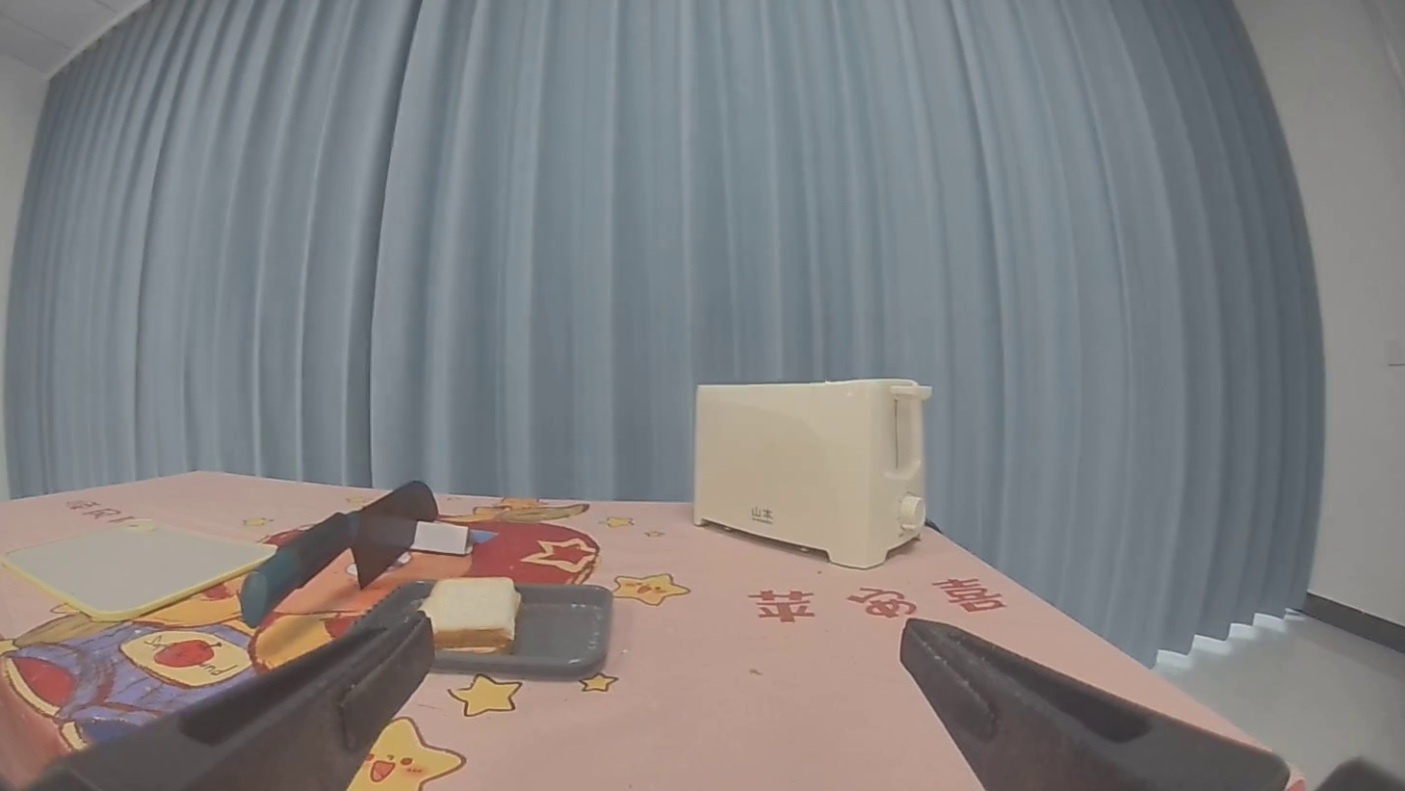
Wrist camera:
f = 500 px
The cream toaster measures 14 cm across.
Out of the grey tray and the cream toaster, closest to the camera is the grey tray.
The estimated depth of the bread slice from the camera is 26 cm.
